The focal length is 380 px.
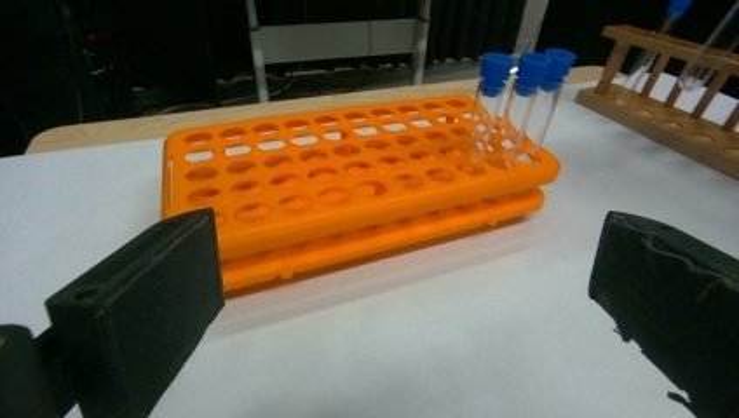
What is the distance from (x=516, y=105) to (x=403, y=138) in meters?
0.080

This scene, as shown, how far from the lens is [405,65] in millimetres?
2297

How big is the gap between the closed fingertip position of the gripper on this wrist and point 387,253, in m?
0.134

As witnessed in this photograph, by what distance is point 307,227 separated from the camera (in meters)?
0.198

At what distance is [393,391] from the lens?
0.176 m

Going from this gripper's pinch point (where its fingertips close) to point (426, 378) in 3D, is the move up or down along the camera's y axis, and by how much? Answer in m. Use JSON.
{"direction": "down", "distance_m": 0.074}

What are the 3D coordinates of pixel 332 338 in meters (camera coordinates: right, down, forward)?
(-0.020, 0.067, 0.196)

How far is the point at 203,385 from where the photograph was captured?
0.174 meters

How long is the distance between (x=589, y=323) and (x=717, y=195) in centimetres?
21.1

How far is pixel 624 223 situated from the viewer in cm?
7.8

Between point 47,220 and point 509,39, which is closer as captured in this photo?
point 47,220

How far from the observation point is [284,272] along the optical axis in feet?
0.681

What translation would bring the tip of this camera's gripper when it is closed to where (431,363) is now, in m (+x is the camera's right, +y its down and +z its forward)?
(0.021, 0.069, 0.075)

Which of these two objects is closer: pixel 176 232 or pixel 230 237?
pixel 176 232

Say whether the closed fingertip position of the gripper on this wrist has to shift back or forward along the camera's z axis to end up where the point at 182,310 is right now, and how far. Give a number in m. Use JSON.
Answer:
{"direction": "back", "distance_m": 0.041}

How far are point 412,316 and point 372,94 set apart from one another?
35.6 cm

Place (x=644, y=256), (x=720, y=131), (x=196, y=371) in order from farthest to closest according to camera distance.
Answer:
(x=720, y=131), (x=196, y=371), (x=644, y=256)

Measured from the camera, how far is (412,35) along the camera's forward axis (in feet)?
5.845

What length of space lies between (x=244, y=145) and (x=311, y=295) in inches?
4.39

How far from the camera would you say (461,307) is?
0.707 ft

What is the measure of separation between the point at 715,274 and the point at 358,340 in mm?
160

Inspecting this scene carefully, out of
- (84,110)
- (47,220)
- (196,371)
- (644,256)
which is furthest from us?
(84,110)

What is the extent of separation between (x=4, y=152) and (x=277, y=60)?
38.67 inches

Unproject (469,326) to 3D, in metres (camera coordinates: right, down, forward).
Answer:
(0.054, 0.064, 0.206)

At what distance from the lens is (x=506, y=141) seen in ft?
0.764

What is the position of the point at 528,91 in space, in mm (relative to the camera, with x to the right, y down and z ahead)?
(89, -66, 210)

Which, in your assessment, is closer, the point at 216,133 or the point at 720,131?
the point at 216,133
